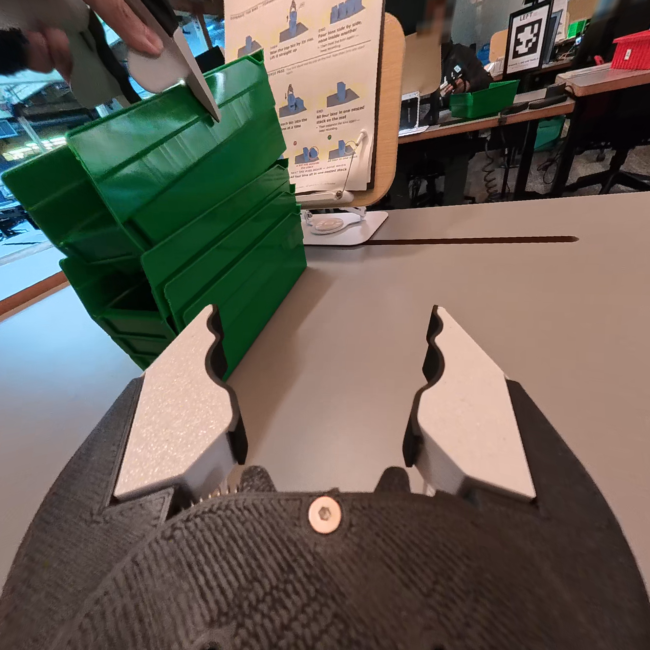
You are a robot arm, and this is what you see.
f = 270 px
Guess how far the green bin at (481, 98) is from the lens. Approximately 1271 millimeters.
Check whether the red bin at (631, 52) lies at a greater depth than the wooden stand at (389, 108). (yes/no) Yes.
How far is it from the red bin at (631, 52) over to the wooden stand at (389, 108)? Approximately 1585 millimeters.
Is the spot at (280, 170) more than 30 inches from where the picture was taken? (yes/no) No.
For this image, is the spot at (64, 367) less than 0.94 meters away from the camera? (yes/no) Yes.
